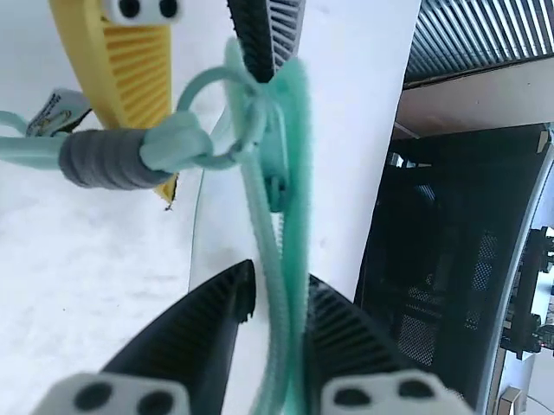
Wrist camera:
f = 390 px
(1) How far away does the surface at [484, 201] sit from the point where this was shot?
Solution: 22.4in.
(2) Is the camera more than 30in away from the surface at [57, 285]? Answer yes or no.
Solution: No.
(3) Need depth of the surface at [536, 252] from the camera.
Solution: 40.9in.
(4) Can you see whether the surface at [409, 204] or the surface at [224, 198] is farther from the camera?
Solution: The surface at [409, 204].
(5) What depth does the camera see the surface at [482, 338] at?
Solution: 19.3in.
(6) Find the distance between the surface at [285, 258] and the camera.
Solution: 4.8in.
(7) Please give distance of the surface at [409, 204] from the surface at [536, 252].
Solution: 22.1in.
(8) The surface at [285, 258] and the surface at [484, 201]: distance?
Solution: 21.0in.
